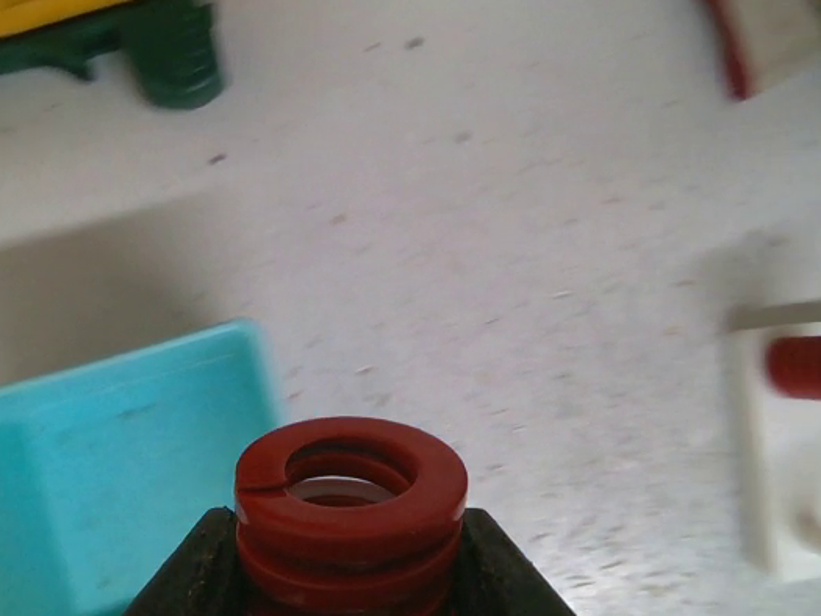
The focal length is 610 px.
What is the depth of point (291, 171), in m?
0.269
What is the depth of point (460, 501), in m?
0.082
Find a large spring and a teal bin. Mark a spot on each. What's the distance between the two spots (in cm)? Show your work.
Large spring: at (368, 599), depth: about 7.5 cm
Teal bin: at (66, 479), depth: about 24.6 cm
Gap in the image plane: about 12.0 cm
Depth gap = 24.6 - 7.5 = 17.1 cm
Total distance = sqrt(gap in the image plane^2 + depth gap^2) = sqrt(12.0^2 + 17.1^2) = 20.9 cm
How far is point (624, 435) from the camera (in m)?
0.293
